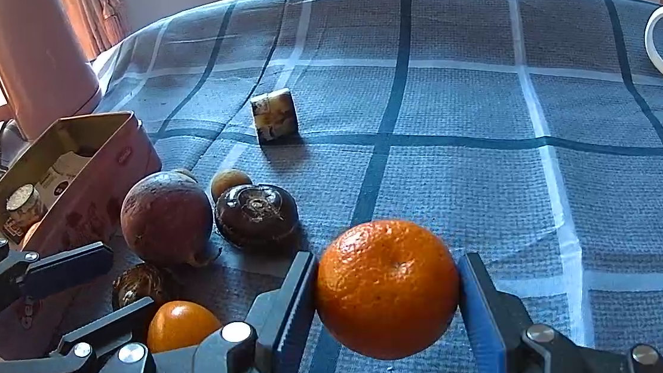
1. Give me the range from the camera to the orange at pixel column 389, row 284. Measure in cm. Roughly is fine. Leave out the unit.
10
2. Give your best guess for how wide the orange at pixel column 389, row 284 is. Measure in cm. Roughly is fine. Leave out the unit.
4
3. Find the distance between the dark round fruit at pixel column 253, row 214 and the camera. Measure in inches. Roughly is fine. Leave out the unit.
6
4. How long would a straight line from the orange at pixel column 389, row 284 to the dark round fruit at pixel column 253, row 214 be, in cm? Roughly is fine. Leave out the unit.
9
